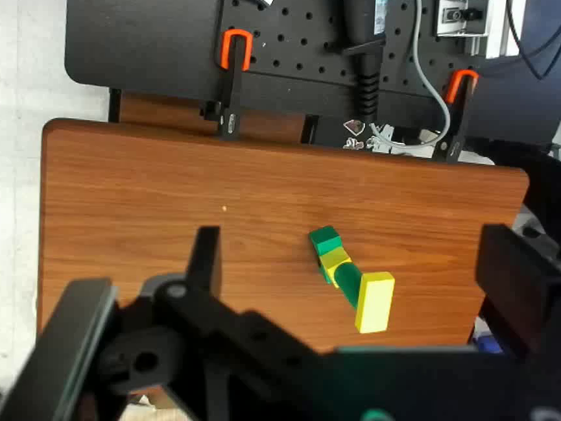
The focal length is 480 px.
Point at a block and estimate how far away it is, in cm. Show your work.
Location: (376, 280)
Edge pixels: (370, 332), (378, 272)
Apparent span = sqrt((378 - 370)**2 + (332 - 272)**2) = 61 px
True span ~ 6.0 cm
Depth = focal length * true span / apparent span = 480 * 6.0 / 61 = 47.2 cm
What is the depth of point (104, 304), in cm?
10.6
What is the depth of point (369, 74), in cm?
49.4
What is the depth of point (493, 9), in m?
0.480
